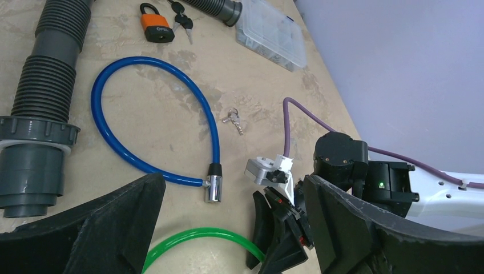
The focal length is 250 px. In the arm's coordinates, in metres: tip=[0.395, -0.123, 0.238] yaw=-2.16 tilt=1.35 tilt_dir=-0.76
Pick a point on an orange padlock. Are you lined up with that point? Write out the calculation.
Orange padlock: pixel (158, 32)
Spot straight below the gripper: (131, 220)
Gap right in the picture ≈ -0.023 m (as if seen from straight overhead; perspective puts the point's pixel right of the landing spot)
Gap up in the picture ≈ 0.286 m
Picture right, in the arm's axes = (cos(yaw), sin(yaw)) = (cos(-2.16), sin(-2.16)) = (-0.556, -0.831)
Picture up, in the arm's axes = (-sin(yaw), cos(yaw)) = (0.831, -0.556)
Move = gap right · picture right + gap up · picture up = -0.023 · (-0.556, -0.831) + 0.286 · (0.831, -0.556) = (0.250, -0.140) m
Goal = tip + move = (0.395, -0.123) + (0.250, -0.140) = (0.645, -0.263) m
Length of the move = √(0.250² + (-0.140)²) = 0.287 m
Lined up (within 0.02 m)? 0.287 ≥ 0.02, so no
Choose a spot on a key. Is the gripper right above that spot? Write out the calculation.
Key: pixel (189, 24)
Spot straight below the gripper: (131, 220)
Gap right in the picture ≈ 0.029 m
Gap up in the picture ≈ 0.360 m
Picture right, in the arm's axes = (cos(yaw), sin(yaw)) = (cos(-2.16), sin(-2.16)) = (-0.556, -0.831)
Picture up, in the arm's axes = (-sin(yaw), cos(yaw)) = (0.831, -0.556)
Move = gap right · picture right + gap up · picture up = 0.029 · (-0.556, -0.831) + 0.360 · (0.831, -0.556) = (0.283, -0.224) m
Goal = tip + move = (0.395, -0.123) + (0.283, -0.224) = (0.678, -0.347) m
Length of the move = √(0.283² + (-0.224)²) = 0.361 m
Lined up (within 0.02 m)? 0.361 ≥ 0.02, so no
